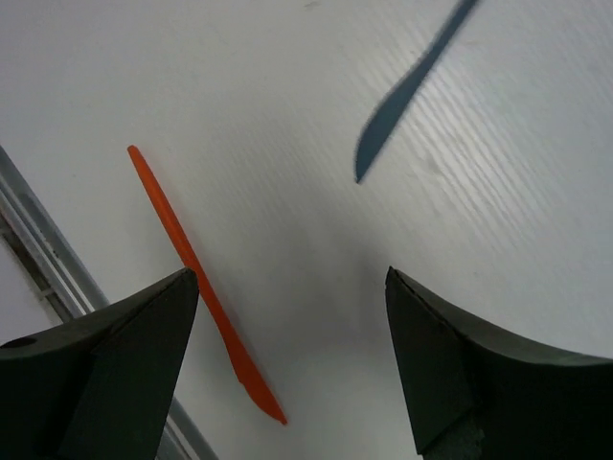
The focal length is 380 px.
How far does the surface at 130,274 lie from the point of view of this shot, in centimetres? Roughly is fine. roughly 23 cm
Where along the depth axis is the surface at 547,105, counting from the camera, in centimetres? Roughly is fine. roughly 18 cm
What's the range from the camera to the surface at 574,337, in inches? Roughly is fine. roughly 8 in
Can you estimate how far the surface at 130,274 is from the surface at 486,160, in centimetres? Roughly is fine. roughly 21 cm
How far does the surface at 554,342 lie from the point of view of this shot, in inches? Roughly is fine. roughly 8 in
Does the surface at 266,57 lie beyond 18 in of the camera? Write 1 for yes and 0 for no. 0
